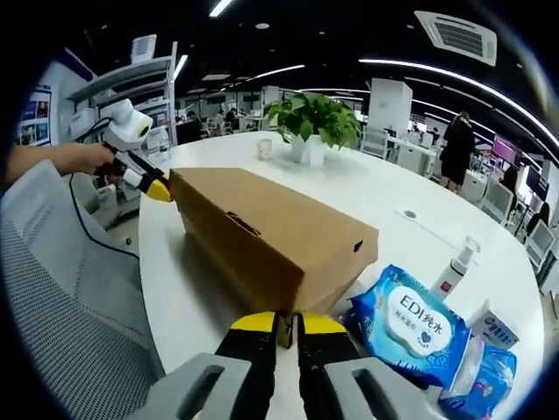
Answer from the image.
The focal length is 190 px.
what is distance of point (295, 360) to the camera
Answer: 5.9 inches
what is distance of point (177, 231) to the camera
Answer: 13.6 inches
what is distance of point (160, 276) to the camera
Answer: 9.5 inches
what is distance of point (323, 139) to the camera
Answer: 23.9 inches
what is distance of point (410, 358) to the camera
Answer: 4.3 inches
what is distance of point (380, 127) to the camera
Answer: 176.9 inches
